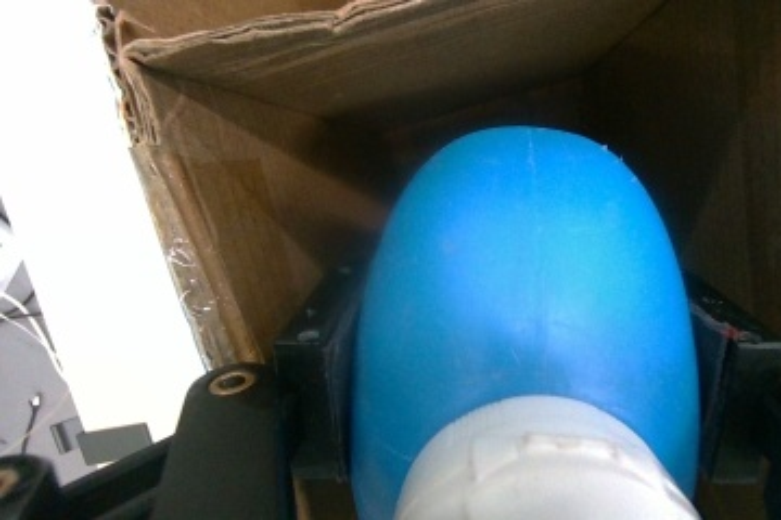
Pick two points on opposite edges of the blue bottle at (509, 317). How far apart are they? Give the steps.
Actual span ~ 5.5 cm
Endpoints: (358, 331), (687, 302)
Span in the image = sqrt((687 - 358)**2 + (331 - 302)**2) = 330 px
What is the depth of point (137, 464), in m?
0.07
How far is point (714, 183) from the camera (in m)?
0.10
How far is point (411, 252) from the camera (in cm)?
7.7
